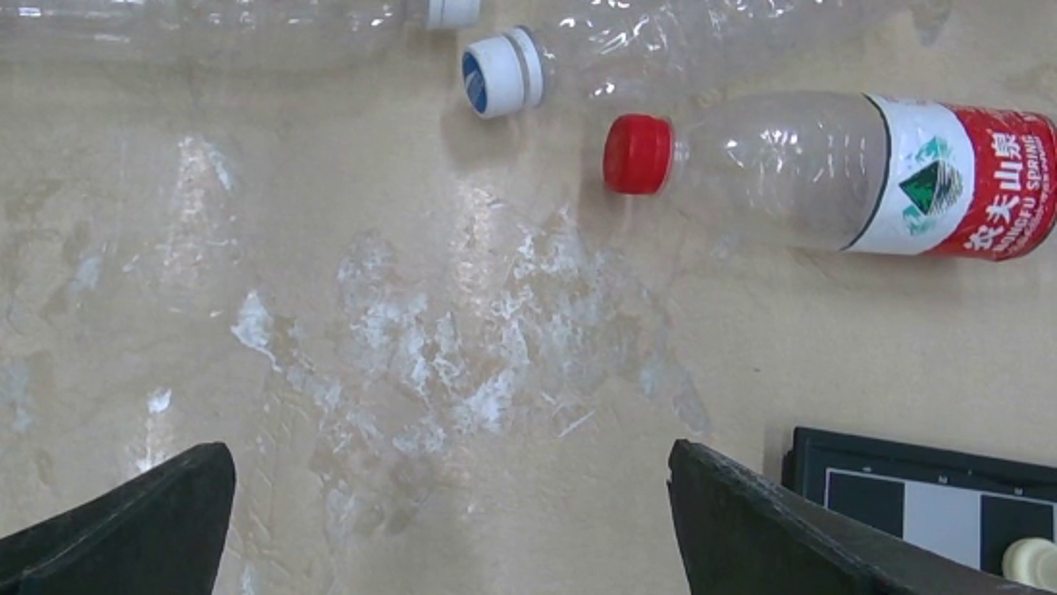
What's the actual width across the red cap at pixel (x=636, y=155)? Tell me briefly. Best guess: 2.7cm.
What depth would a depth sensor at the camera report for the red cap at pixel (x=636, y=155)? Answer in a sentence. It's about 29.8cm away.
